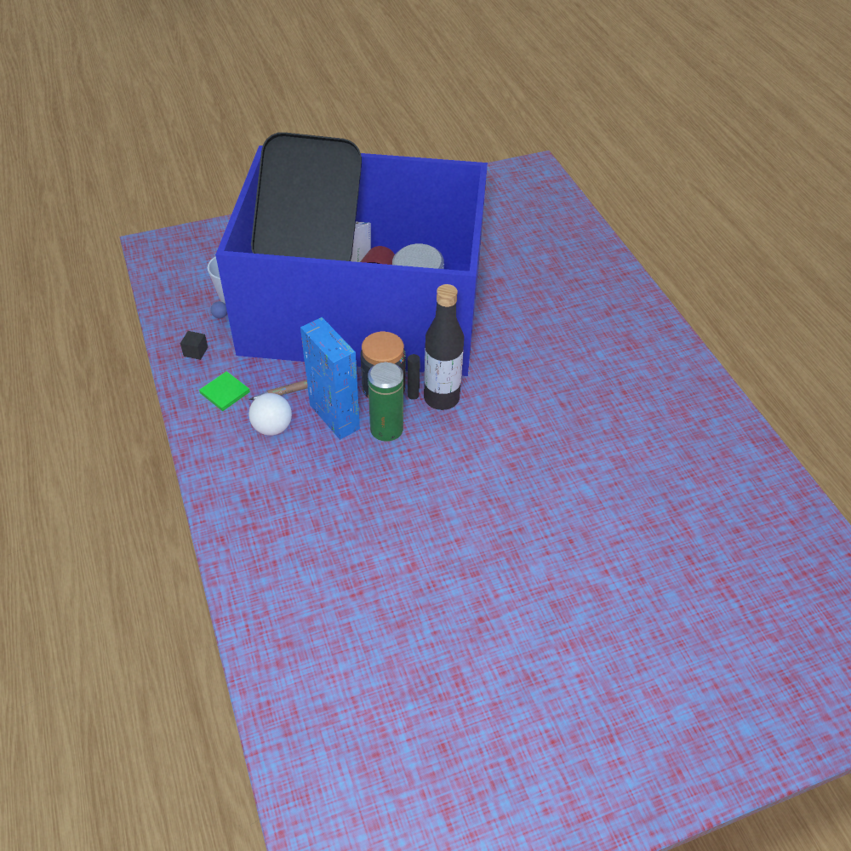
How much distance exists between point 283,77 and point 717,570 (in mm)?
2715

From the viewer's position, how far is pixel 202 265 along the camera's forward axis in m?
1.677

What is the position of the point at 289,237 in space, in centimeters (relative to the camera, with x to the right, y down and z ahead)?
(-22.0, -30.6, 143.8)

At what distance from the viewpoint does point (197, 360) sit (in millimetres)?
1516

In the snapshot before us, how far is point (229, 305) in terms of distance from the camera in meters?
1.436

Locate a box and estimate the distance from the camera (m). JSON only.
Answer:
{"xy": [331, 377], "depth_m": 1.308}

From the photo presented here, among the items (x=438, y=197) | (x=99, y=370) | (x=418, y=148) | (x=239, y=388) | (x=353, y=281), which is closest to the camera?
(x=353, y=281)

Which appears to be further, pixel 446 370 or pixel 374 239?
pixel 374 239

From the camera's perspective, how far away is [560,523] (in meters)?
1.316

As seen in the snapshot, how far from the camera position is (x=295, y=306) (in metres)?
1.423

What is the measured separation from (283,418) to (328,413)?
0.232ft

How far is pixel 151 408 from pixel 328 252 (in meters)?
1.011

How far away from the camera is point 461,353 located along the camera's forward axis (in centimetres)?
137.8

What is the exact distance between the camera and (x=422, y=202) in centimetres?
159.2

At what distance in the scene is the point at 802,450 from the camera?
87.08 inches

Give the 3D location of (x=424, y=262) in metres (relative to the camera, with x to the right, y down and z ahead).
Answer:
(-0.002, -0.266, 1.447)

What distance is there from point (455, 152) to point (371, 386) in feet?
6.302

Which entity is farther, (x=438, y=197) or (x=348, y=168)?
(x=438, y=197)

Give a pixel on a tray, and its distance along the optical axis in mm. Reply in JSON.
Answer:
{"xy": [306, 197], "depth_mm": 1441}
